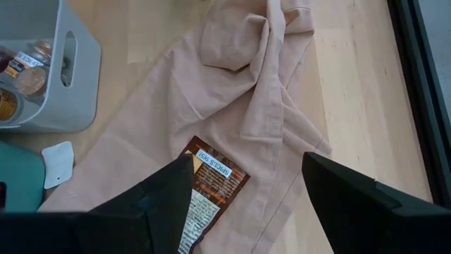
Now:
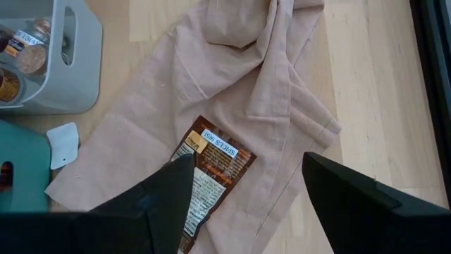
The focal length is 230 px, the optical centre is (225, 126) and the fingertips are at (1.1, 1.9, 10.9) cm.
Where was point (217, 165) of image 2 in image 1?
[211, 185]
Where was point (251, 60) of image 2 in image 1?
[244, 82]
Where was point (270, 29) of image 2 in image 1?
[262, 54]
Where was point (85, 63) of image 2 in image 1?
[83, 85]
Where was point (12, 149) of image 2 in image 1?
[6, 169]
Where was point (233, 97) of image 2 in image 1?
[227, 118]
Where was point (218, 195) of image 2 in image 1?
[212, 215]
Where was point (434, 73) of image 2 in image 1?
[418, 95]
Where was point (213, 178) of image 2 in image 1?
[207, 198]
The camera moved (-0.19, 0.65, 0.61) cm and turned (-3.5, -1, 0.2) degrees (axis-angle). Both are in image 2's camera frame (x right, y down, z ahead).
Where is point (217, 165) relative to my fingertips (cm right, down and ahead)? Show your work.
Match in image 1: (211, 185)
Lens distortion: small
With the camera's turn undone = (211, 185) rotated by (3.5, 1, -0.2) degrees = (215, 170)
Parallax in y = 170 − 165 = 5 px, too small to triangulate
Depth ≈ 23.8 cm
Right of the camera = (x − centre x) × depth ÷ focal length = (217 − 225) × 23.8 ÷ 230 = -0.8 cm
Down from the camera = (y − centre y) × depth ÷ focal length = (165 − 126) × 23.8 ÷ 230 = 4.0 cm
Offset = (right, down, depth) − fingertips = (-0.8, 4.0, 23.8) − (1.1, 1.9, 10.9) = (-1.9, 2.1, 12.9) cm
Is that point where the fingertips would close? no
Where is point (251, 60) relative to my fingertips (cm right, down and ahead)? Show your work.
Match in image 1: (244, 82)
Lens distortion: small
With the camera's turn undone = (244, 82) rotated by (3.5, 1, -0.2) degrees = (248, 67)
Parallax in y = 67 − 60 = 7 px, too small to triangulate
Depth ≈ 23.9 cm
Right of the camera = (x − centre x) × depth ÷ focal length = (251 − 225) × 23.9 ÷ 230 = 2.7 cm
Down from the camera = (y − centre y) × depth ÷ focal length = (60 − 126) × 23.9 ÷ 230 = -6.9 cm
Offset = (right, down, depth) − fingertips = (2.7, -6.9, 23.9) − (1.1, 1.9, 10.9) = (1.6, -8.8, 13.0) cm
Is that point where the fingertips would close? no
